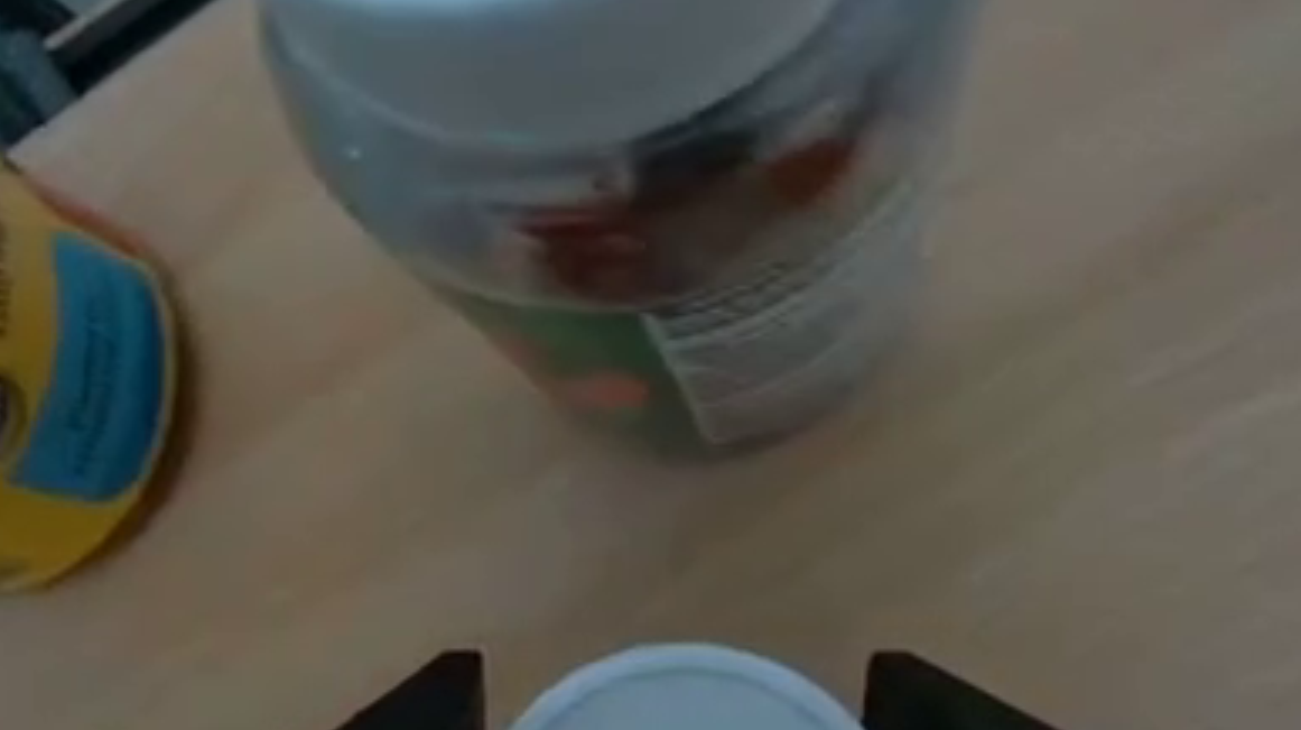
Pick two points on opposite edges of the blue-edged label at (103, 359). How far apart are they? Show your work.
Physical size ~ 3.8 cm
Edges: (79, 500), (121, 261)
Size in pixels = sqrt((121 - 79)**2 + (500 - 261)**2) = 243 px
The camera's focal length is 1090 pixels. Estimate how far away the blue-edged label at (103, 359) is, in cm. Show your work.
Distance from the camera = focal length * physical size / size in pixels = 1090 * 3.8 / 243 = 17.0 cm
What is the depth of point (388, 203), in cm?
8.5
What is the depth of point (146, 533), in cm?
18.9
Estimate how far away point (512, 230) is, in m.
0.082
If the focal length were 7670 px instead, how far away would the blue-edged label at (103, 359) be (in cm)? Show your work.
Distance from the camera = focal length * physical size / size in pixels = 7670 * 3.8 / 243 = 119.9 cm
